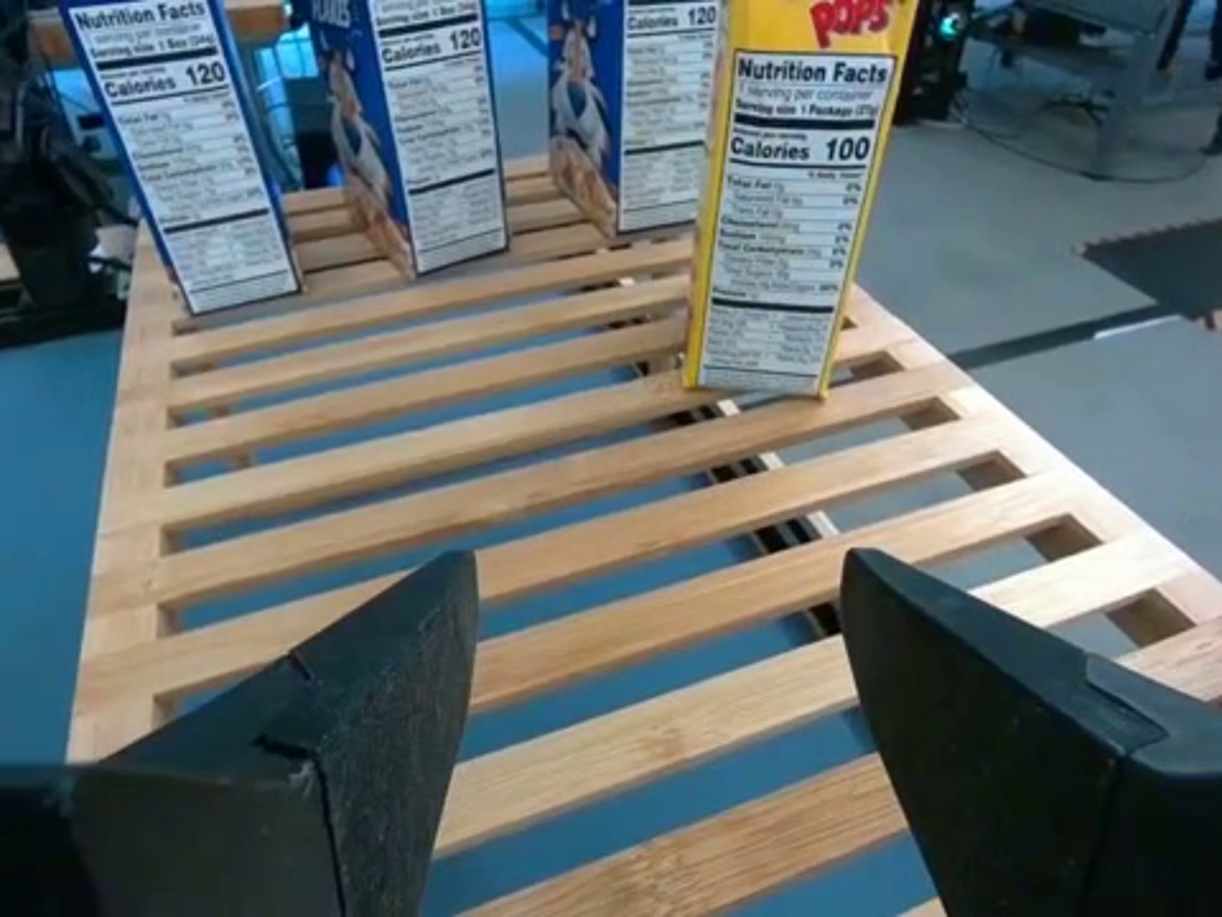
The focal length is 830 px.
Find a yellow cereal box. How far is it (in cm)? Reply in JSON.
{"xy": [813, 54], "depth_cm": 17.8}
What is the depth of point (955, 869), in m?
0.081
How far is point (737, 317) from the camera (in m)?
0.225
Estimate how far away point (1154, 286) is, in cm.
214.2
